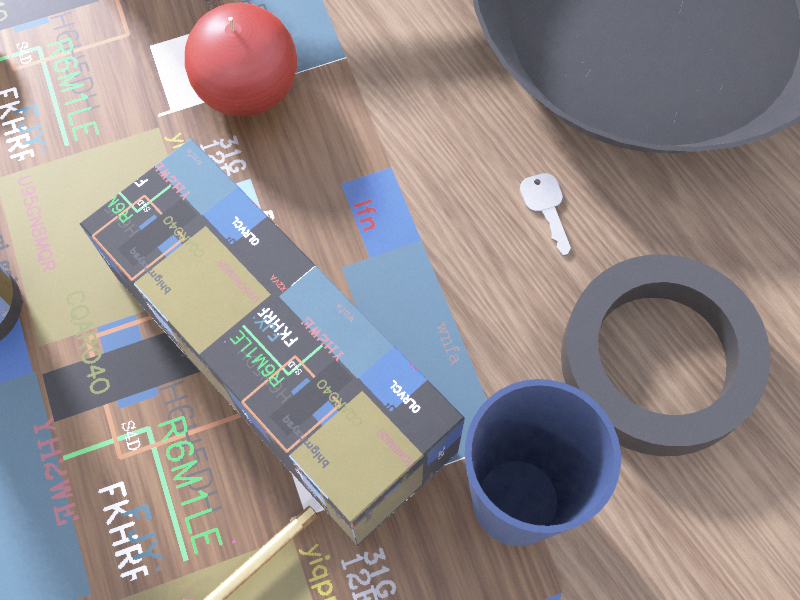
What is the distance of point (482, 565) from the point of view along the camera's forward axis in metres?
0.546

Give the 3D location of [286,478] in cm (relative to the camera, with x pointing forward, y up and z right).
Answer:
(56.3, -9.7, -6.1)

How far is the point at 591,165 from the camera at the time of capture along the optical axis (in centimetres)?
63.2

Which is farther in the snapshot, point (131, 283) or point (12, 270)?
point (12, 270)

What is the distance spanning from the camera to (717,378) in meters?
0.583

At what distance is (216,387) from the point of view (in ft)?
1.862

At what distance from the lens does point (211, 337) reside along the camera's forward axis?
0.512 meters

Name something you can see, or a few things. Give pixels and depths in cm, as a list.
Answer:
- box (277, 339): 51.1 cm

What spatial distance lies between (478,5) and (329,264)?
7.02 inches

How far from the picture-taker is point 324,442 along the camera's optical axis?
1.616 ft

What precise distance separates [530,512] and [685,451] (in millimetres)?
90

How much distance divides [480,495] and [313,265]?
151mm

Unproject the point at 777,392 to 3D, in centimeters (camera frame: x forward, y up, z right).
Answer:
(57.9, -5.1, 21.0)

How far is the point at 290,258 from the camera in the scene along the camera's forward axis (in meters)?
0.527

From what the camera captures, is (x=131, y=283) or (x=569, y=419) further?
(x=131, y=283)

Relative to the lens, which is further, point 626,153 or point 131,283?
point 626,153

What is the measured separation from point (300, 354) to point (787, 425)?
10.74 inches

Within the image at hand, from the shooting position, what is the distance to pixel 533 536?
18.39 inches
